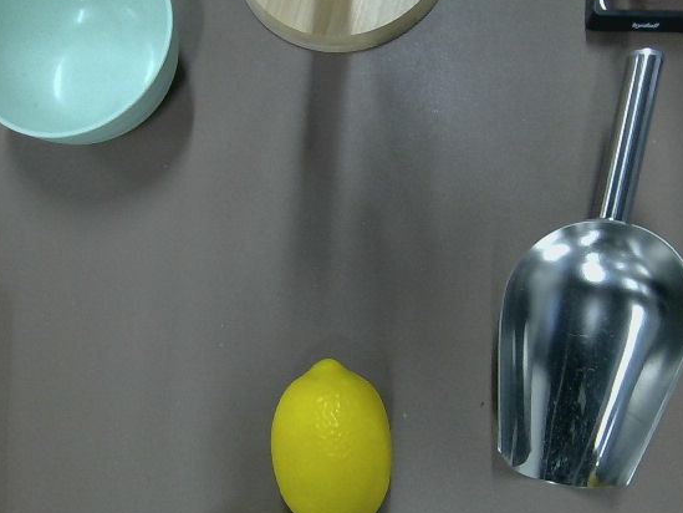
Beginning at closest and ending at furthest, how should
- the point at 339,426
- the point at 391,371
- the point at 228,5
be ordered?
1. the point at 339,426
2. the point at 391,371
3. the point at 228,5

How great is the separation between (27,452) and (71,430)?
1.26 inches

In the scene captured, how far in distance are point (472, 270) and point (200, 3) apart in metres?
0.265

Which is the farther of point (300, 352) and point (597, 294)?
point (300, 352)

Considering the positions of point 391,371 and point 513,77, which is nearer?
point 391,371

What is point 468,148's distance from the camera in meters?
0.367

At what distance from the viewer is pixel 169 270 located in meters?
0.373

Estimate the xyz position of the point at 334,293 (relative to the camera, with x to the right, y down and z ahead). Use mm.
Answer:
(-5, 23, 359)

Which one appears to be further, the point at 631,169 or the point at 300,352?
the point at 300,352

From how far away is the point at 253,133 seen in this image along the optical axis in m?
0.385

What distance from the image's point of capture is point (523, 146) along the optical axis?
0.364m

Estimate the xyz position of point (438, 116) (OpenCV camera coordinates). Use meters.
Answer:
(0.062, -0.090, 0.373)

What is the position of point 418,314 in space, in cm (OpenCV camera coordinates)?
(4.7, 3.5, 35.1)

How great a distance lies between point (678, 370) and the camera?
30.2 centimetres

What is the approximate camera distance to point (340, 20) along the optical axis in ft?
1.253

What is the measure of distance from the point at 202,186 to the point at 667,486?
331mm

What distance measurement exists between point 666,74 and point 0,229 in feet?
1.467

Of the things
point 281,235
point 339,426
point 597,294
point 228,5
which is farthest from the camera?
point 228,5

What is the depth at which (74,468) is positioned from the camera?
356mm

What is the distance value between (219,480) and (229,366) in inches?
2.67

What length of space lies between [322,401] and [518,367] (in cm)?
11.3

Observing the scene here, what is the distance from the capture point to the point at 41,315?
377 millimetres

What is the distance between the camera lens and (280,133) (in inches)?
15.07
